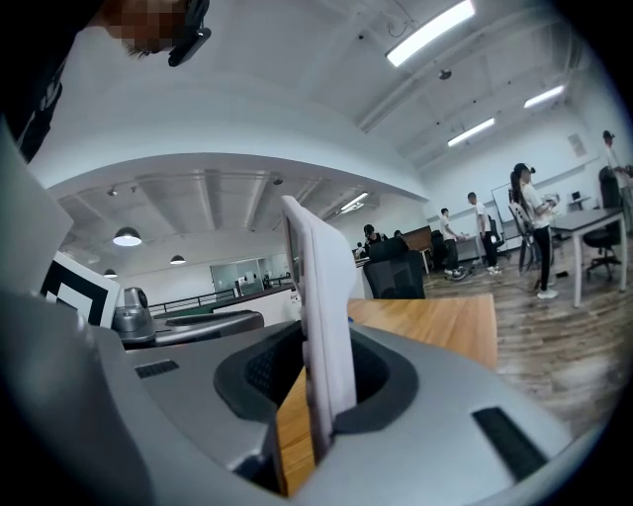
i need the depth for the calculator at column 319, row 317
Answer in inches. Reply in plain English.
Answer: The range from the camera to the calculator at column 319, row 317 is 2.5 inches.
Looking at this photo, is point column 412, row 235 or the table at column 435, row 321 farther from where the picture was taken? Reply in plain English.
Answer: Looking at point column 412, row 235 and the table at column 435, row 321, the one further back is point column 412, row 235.
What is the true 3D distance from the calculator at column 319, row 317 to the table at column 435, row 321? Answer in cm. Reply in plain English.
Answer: The distance of the calculator at column 319, row 317 from the table at column 435, row 321 is about 63.5 centimeters.
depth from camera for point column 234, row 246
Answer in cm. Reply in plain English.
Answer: The z-distance from the camera to point column 234, row 246 is 532.1 centimeters.
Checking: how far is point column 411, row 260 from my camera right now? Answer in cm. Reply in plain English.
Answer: From the lens, point column 411, row 260 is about 108.6 centimeters away.
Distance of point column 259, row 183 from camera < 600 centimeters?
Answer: yes
